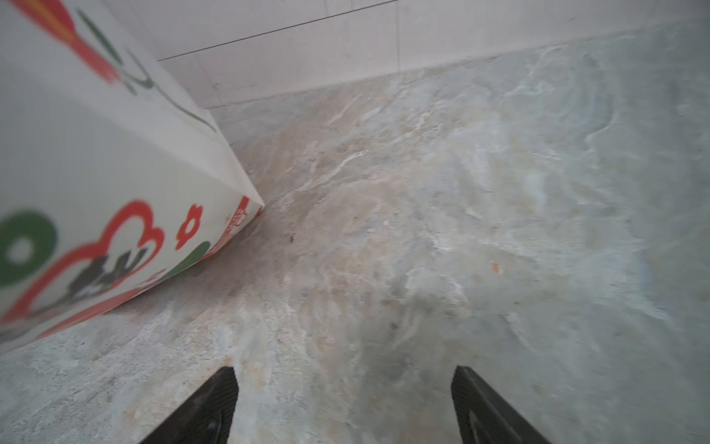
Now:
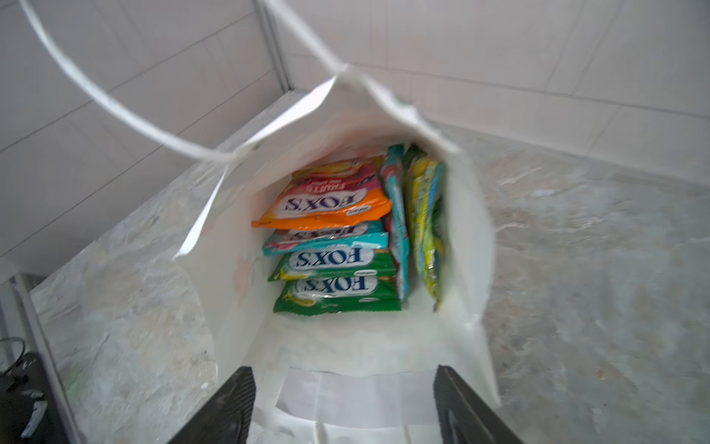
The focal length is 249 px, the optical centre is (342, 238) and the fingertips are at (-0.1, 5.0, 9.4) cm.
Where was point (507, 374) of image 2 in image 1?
[401, 337]
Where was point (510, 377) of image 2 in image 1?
[405, 338]
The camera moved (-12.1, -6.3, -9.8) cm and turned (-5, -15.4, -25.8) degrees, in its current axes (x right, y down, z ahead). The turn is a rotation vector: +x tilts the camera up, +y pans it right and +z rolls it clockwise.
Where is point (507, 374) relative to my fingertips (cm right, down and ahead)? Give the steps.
Match in image 1: (401, 337)
Lens distortion: small
Corrected for the turn = (401, 337) rotated by (5, 15.4, 25.8) degrees = (423, 351)
Parallax in x = 423 - 507 = -84 px
Pixels from centre = 423 - 342 = 81 px
Depth = (focal length · move right - pixels from centre · move ahead) / parallax = (249 · (-12.1) - 81 · (-9.8)) / (-84) = (-3012.9 - (-793.8)) / (-84) = -2219.1 / (-84) = 26.4 cm
Right of the camera ≈ 17.6 cm
Down from the camera ≈ 13.5 cm
Offset = (right, down, depth) - fingertips = (17.6, 13.5, 26.4) - (-0.1, 5.0, 9.4) = (17.7, 8.5, 17.0) cm
Between the fingers? no
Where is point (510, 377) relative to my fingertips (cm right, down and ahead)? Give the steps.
Match in image 1: (405, 338)
Lens distortion: small
Corrected for the turn = (405, 338) rotated by (5, 15.4, 25.8) degrees = (427, 354)
Parallax in x = 427 - 510 = -83 px
Pixels from centre = 427 - 342 = 85 px
Depth = (focal length · move right - pixels from centre · move ahead) / parallax = (249 · (-12.1) - 85 · (-9.8)) / (-83) = (-3012.9 - (-833)) / (-83) = -2179.9 / (-83) = 26.3 cm
Right of the camera ≈ 17.8 cm
Down from the camera ≈ 13.6 cm
Offset = (right, down, depth) - fingertips = (17.8, 13.6, 26.3) - (-0.1, 5.0, 9.4) = (17.9, 8.6, 16.9) cm
Between the fingers? no
